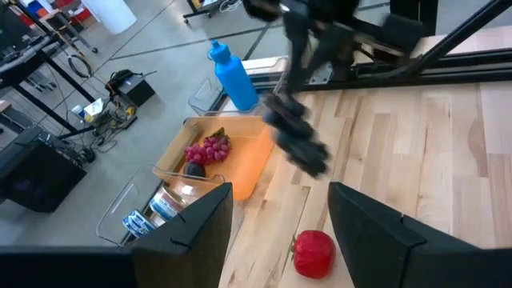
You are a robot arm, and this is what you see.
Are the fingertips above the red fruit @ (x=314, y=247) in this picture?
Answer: yes
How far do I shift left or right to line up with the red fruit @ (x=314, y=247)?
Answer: right 68 millimeters
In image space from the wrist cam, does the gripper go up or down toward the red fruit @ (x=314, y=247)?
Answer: down
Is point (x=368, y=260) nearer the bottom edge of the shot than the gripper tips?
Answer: yes
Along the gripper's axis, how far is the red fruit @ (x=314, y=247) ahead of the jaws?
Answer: 200 millimeters
